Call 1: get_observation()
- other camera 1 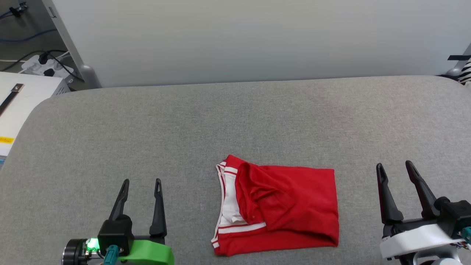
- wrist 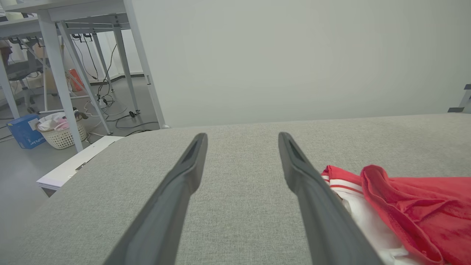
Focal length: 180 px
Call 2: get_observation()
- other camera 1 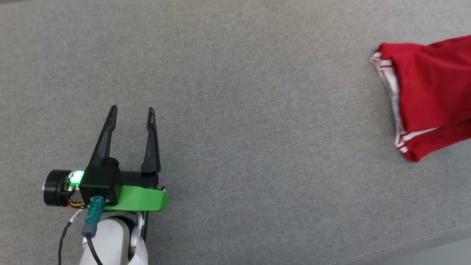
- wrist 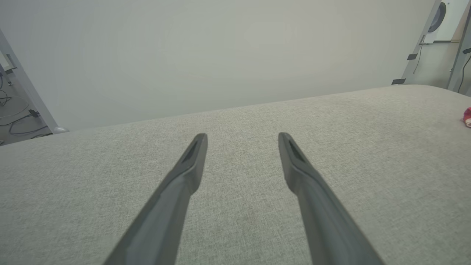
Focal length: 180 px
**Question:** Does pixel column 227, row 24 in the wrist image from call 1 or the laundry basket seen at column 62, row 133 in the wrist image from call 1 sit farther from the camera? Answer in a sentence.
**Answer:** The laundry basket seen at column 62, row 133 in the wrist image from call 1 is further.

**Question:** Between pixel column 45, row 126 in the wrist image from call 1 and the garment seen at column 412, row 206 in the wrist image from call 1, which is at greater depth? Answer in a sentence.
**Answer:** I think pixel column 45, row 126 in the wrist image from call 1.

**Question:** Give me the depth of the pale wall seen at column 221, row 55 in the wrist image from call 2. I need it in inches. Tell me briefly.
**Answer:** Maybe 19.2in.

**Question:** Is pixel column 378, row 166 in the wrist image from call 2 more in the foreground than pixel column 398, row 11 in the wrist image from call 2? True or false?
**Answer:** True

